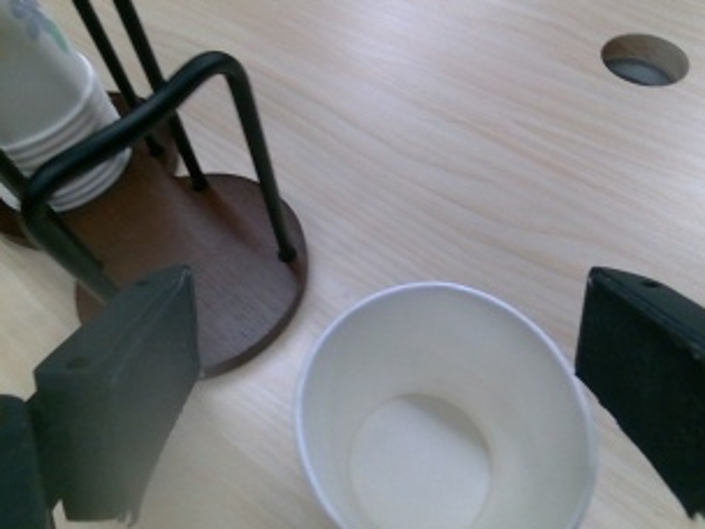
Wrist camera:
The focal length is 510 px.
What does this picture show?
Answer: A white cup sits between two dark gripper jaws on a light wood table, next to a stand with black metal rods and a brown base that holds a stack of white cups.
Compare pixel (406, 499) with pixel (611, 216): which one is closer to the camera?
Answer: Weighing pixel (406, 499) against pixel (611, 216) for camera distance, the nearer is pixel (406, 499).
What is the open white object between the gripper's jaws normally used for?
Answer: It is normally used for holding a drink.
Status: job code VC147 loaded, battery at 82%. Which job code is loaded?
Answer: The loaded job code is VC147.
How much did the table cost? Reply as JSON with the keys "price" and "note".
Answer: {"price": null, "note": "The photo can't show what the table cost."}
